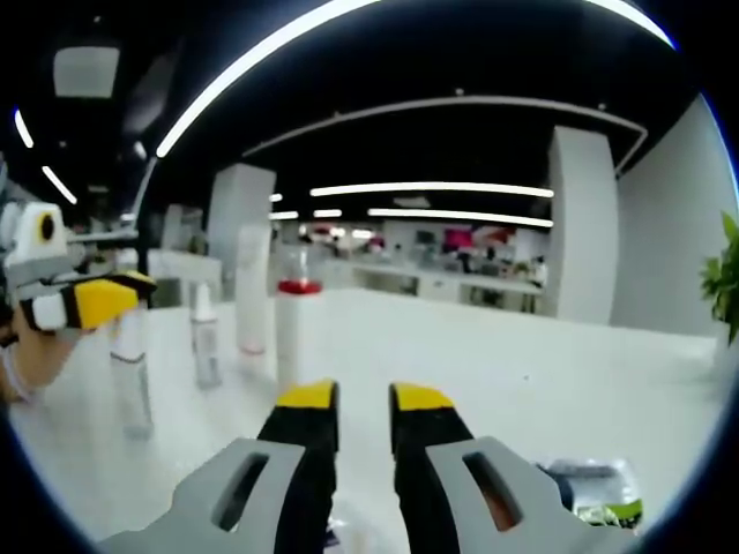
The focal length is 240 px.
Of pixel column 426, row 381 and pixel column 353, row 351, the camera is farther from pixel column 353, row 351.
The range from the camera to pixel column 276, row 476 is 0.048 m.
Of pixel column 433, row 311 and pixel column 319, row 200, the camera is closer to pixel column 433, row 311.
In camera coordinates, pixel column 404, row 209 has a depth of 4.643 m.
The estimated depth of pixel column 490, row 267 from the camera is 3.819 m.
